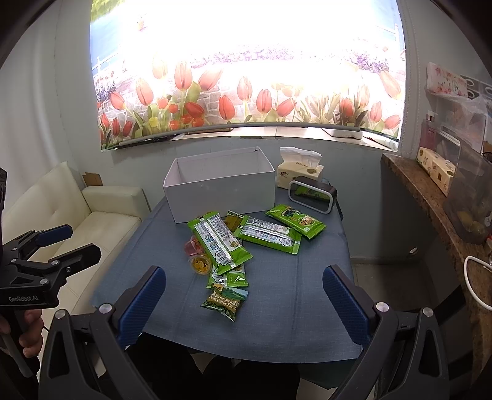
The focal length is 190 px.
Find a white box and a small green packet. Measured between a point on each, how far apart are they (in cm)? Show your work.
White box: pixel (236, 181), depth ≈ 46.6 cm
Small green packet: pixel (304, 224), depth ≈ 44.2 cm
Offset across the image ≈ 19.7 cm
Depth offset = 46.6 - 44.2 = 2.4 cm
Straight-line distance = sqrt(offset across the image^2 + depth offset^2) = sqrt(19.7^2 + 2.4^2) = 19.8 cm
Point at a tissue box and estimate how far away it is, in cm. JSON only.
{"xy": [287, 171], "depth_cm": 57.1}
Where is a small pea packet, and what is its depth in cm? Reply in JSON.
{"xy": [224, 299], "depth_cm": 30.0}
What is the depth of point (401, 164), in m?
0.506
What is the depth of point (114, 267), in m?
0.390
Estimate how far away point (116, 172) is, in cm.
97.5
